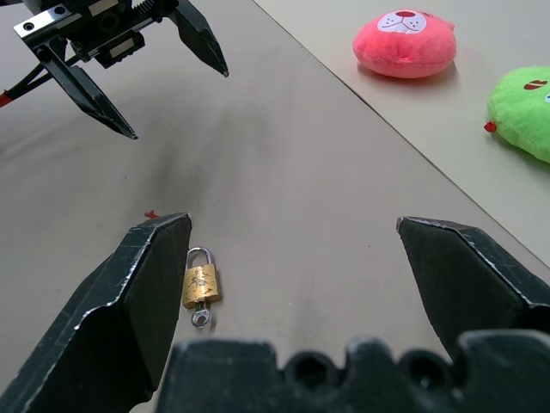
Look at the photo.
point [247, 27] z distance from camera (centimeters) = 43
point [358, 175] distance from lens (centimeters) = 26
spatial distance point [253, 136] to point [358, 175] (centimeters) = 10
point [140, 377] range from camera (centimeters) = 7
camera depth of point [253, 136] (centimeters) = 30
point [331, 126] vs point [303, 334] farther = point [331, 126]
